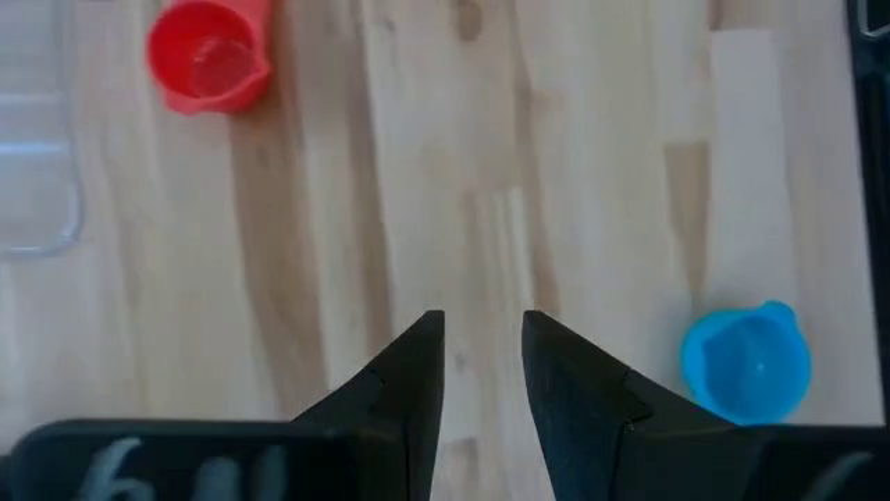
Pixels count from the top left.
Query: Scanning this photo from bottom to top, which of the red cup at (209, 52) or the teal cup at (747, 363) do you reach last?
A) the red cup B) the teal cup
Result: A)
Query: Is the teal cup at (747, 363) in the direction the gripper goes when it moves left in the camera image?
A) yes B) no
Result: B)
Query: In a per-half count of items, which half's total, left or right, does the red cup at (209, 52) not add to?
A) right B) left
Result: A)
Query: Taking horizontal pixel position as a number rising toward the right, does the teal cup at (747, 363) score higher than the red cup at (209, 52)?
A) yes B) no
Result: A)
